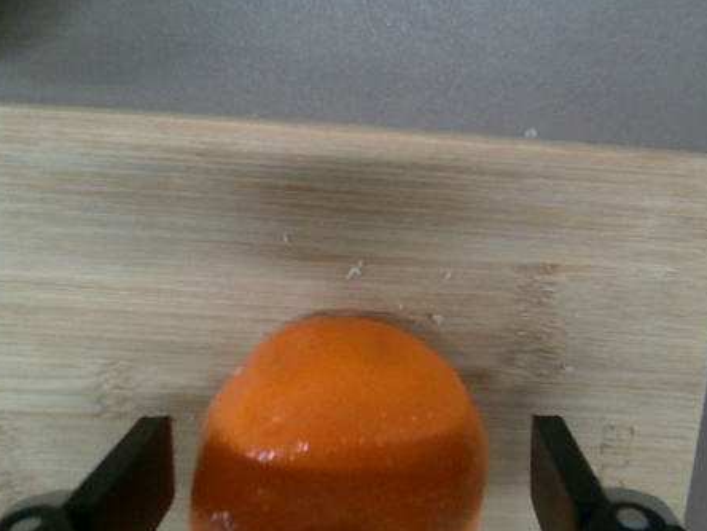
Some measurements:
For avoiding the board at (118, 255), which lateral direction is correct for the gripper?

right

In this photo, with respect to the board at (118, 255), does the orange at (341, 447) appear left or right?

right

Would advancing the gripper 30 millimeters along its pointing direction leave the fingertips short of the point level with the board at (118, 255)? Write 1 for yes and 0 for no.

0

which vertical way in the frame should the gripper move to stay clear of the board at (118, 255)?

down

Toward the board at (118, 255), does the orange at (341, 447) need to move up or down in the image?

up

